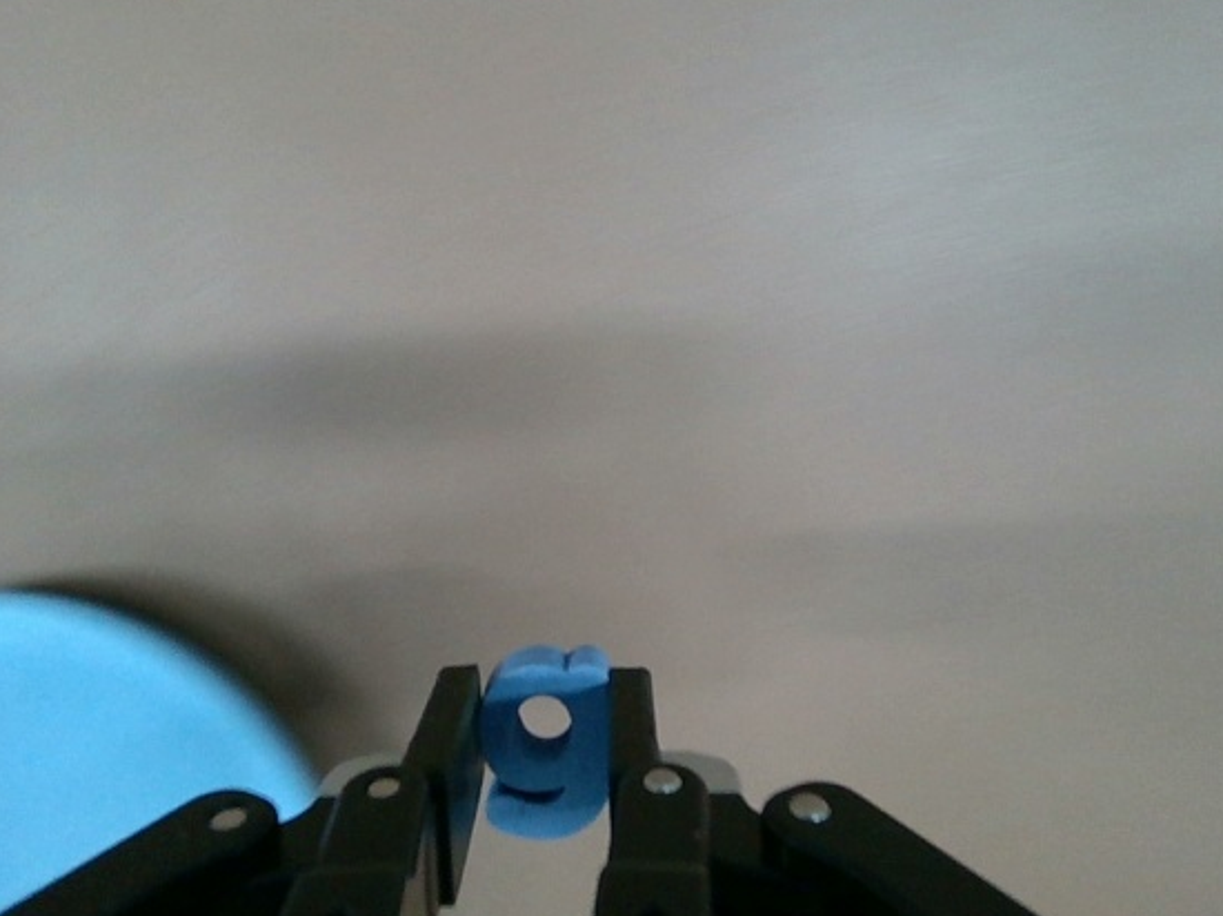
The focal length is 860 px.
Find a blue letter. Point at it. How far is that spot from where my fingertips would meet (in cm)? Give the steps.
Where the fingertips would meet: pixel (544, 710), depth ≈ 16.4 cm
Blue letter: pixel (539, 741), depth ≈ 15.1 cm
Forward = object depth − fingertip depth = 15.1 − 16.4 = -1.3 cm
Right of the fingertips ≈ 0.0 cm
Down from the fingertips ≈ 0.1 cm
Straight-line distance = √(forward² + right² + down²) = √((-1.3)² + 0.0² + 0.1²) = 1.3 cm
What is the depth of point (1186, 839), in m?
0.257
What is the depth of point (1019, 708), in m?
0.255
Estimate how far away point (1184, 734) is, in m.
0.253
